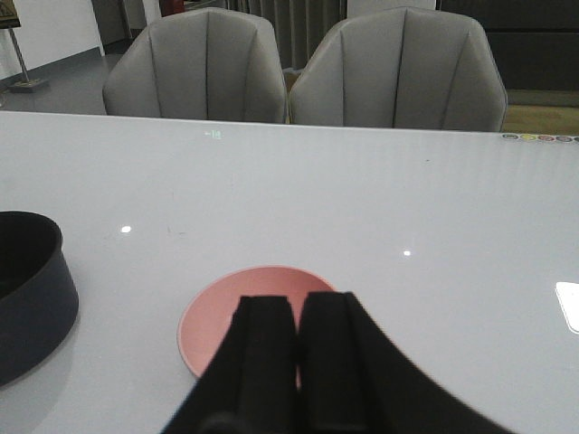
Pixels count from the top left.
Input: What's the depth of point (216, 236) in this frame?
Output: About 56.3 cm from the camera.
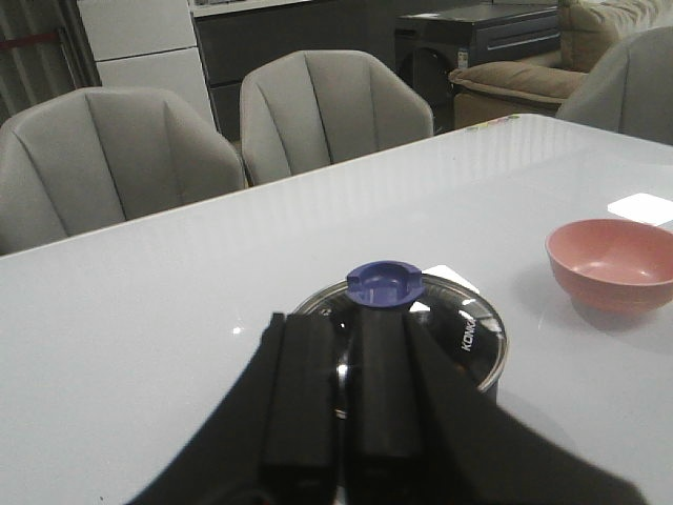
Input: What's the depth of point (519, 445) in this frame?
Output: About 7.0 cm from the camera.
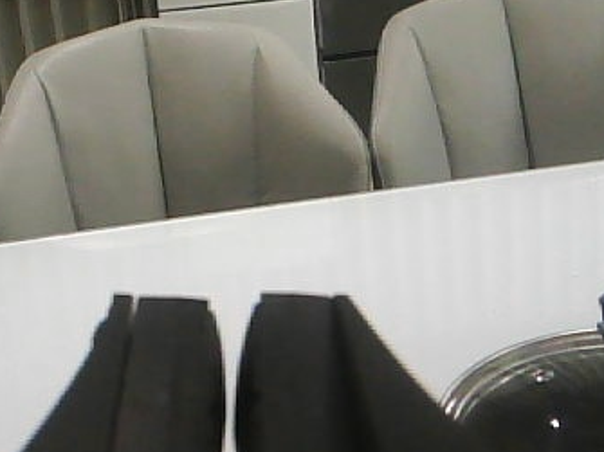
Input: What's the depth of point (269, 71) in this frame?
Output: About 113.4 cm from the camera.
